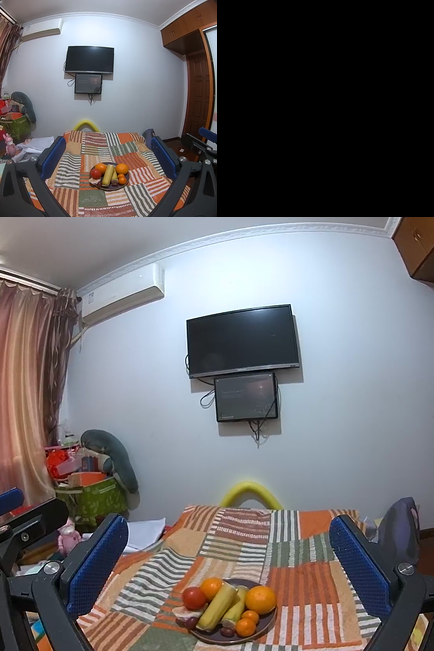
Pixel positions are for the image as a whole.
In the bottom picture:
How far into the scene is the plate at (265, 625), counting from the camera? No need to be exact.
Roughly 0.3 m from the viewpoint.
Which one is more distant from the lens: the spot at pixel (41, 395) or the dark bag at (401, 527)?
The farther one is the spot at pixel (41, 395).
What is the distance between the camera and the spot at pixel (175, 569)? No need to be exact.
I'd say 0.6 m.
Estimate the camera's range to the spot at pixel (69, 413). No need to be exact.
The spot at pixel (69, 413) sits about 2.0 m away.
